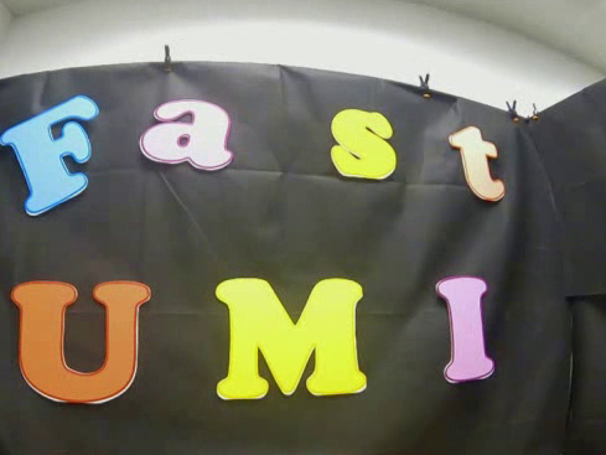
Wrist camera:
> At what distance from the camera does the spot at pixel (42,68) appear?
Around 978 mm.
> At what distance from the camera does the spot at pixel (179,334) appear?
Around 739 mm.
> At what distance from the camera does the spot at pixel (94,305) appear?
Around 715 mm.
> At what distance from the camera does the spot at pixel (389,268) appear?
Around 918 mm.
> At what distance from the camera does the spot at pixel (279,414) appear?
Around 727 mm.
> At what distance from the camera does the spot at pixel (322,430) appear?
Around 736 mm.
